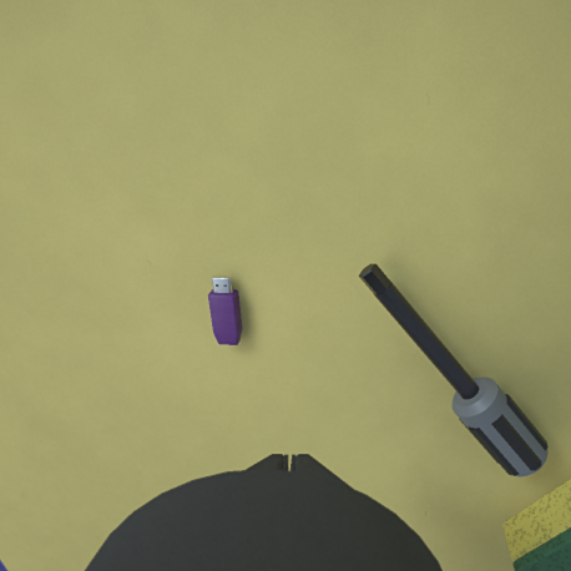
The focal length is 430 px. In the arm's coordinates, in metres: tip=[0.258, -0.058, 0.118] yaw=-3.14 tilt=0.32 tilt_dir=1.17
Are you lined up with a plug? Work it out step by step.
Plug: pixel (225, 311)
Where the gripper would land: (315, 362)
Gap right in the picture ≈ -0.038 m
Gap up in the picture ≈ 0.028 m
Picture right, in the arm's axes = (cos(yaw), sin(yaw)) = (cos(-3.14), sin(-3.14)) = (-1.000, -0.002)
Picture up, in the arm's axes = (-sin(yaw), cos(yaw)) = (0.002, -1.000)
Move = gap right × picture right + gap up × picture up = -0.038 × (-1.000, -0.002) + 0.028 × (0.002, -1.000) = (0.038, -0.028) m
Target = tip + move = (0.258, -0.058) + (0.038, -0.028) = (0.296, -0.086) m
Distance to move = √(0.038² + (-0.028)²) = 0.047 m
Lined up (within 0.02 m)? 0.047 ≥ 0.02, so no
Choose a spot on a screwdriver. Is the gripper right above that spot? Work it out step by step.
Screwdriver: pixel (474, 394)
Where the gripper would land: (315, 362)
Gap right in the picture ≈ 0.068 m
Gap up in the picture ≈ 0.002 m
Picture right, in the arm's axes = (cos(yaw), sin(yaw)) = (cos(-3.14), sin(-3.14)) = (-1.000, -0.002)
Picture up, in the arm's axes = (-sin(yaw), cos(yaw)) = (0.002, -1.000)
Move = gap right × picture right + gap up × picture up = 0.068 × (-1.000, -0.002) + 0.002 × (0.002, -1.000) = (-0.068, -0.002) m
Target = tip + move = (0.258, -0.058) + (-0.068, -0.002) = (0.190, -0.060) m
Distance to move = √((-0.068)² + (-0.002)²) = 0.068 m
Lined up (within 0.02 m)? 0.068 ≥ 0.02, so no
